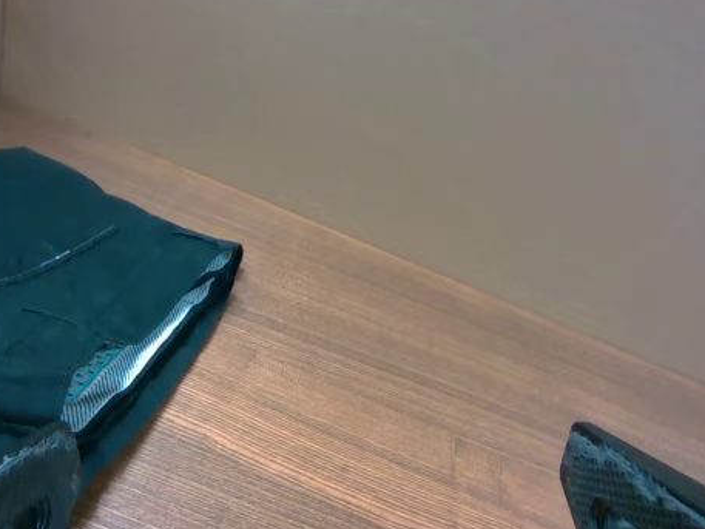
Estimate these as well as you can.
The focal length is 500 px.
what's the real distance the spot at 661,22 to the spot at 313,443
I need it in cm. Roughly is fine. 49 cm
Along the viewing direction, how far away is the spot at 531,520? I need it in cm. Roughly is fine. 34 cm
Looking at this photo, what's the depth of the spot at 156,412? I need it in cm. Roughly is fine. 30 cm
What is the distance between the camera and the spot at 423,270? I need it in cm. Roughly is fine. 63 cm
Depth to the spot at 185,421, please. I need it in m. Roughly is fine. 0.30 m
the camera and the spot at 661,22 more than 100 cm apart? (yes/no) no
